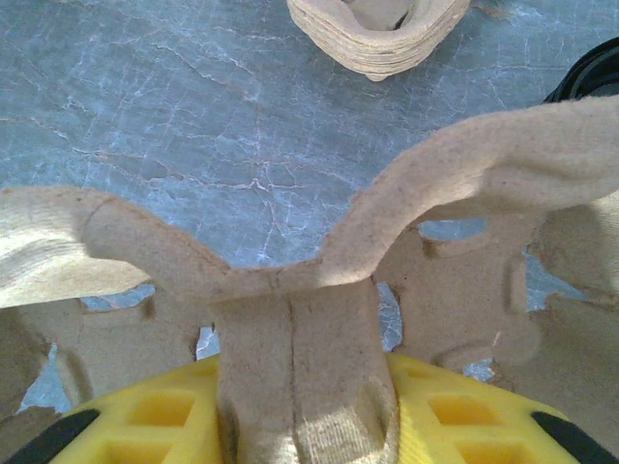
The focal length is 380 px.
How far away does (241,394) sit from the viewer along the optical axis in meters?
0.062

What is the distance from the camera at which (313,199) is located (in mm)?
265

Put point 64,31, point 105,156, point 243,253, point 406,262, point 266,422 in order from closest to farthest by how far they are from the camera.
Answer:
point 266,422 → point 406,262 → point 243,253 → point 105,156 → point 64,31

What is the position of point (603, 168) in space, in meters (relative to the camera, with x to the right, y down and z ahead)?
(0.054, -0.011, 0.070)

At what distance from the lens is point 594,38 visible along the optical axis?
0.873ft

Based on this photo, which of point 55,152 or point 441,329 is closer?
point 441,329

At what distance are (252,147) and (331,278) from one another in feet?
0.752

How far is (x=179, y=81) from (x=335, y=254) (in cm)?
28.2

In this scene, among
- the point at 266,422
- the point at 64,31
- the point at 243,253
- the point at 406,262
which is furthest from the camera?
the point at 64,31

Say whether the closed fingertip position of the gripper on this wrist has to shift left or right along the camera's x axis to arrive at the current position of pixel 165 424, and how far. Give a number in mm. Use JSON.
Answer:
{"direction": "left", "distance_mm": 27}

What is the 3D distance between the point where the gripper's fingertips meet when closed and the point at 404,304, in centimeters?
2.8

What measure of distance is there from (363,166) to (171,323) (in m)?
0.199

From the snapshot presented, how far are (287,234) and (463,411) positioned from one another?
0.653ft

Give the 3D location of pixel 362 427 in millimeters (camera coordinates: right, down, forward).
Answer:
(8, 32, 61)

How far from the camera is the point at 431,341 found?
96 millimetres

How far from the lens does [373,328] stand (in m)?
0.067

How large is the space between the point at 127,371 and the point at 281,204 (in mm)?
182

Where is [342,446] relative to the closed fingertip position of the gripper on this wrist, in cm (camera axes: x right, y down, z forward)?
(0.4, 0.0, -3.3)

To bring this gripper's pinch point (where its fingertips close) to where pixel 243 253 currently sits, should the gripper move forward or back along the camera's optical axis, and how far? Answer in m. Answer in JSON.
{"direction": "forward", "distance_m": 0.169}

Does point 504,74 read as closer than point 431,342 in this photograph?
No

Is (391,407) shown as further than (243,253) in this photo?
No

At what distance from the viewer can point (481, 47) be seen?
0.273 meters

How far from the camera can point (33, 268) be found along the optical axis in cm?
7.1

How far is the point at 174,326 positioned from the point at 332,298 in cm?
4.7

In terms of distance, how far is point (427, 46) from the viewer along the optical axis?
0.221 m

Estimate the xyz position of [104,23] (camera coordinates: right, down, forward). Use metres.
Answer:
(-0.175, -0.172, 0.314)

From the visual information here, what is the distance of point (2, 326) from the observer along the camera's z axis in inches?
3.58
